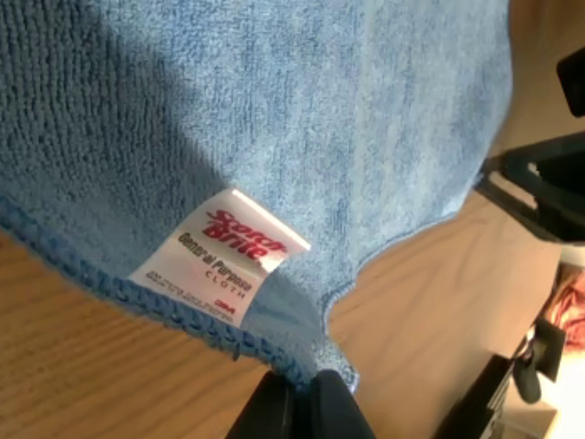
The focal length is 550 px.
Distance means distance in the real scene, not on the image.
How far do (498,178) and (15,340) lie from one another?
0.30 metres

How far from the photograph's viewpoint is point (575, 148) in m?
0.30

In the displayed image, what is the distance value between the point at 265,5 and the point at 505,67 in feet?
0.80

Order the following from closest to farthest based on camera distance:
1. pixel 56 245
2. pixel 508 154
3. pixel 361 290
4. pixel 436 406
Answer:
pixel 56 245
pixel 361 290
pixel 508 154
pixel 436 406

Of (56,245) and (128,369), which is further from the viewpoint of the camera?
(128,369)

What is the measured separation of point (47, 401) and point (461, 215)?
292 millimetres

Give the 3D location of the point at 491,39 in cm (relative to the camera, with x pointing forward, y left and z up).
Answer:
(30.8, -11.4, 10.3)

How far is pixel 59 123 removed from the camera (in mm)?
106

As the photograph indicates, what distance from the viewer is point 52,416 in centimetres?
12.8

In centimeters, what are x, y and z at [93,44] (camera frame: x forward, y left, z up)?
(10.7, 3.9, 3.5)

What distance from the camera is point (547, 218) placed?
343 millimetres

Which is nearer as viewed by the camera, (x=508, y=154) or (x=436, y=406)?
(x=508, y=154)

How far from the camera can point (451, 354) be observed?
1.444 feet

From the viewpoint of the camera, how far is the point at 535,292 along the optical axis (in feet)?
2.53

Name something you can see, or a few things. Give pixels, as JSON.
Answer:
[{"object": "white tag", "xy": [230, 258]}]

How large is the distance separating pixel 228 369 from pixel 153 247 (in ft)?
0.24

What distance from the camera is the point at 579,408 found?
3.41 m

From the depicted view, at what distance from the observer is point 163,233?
0.13m
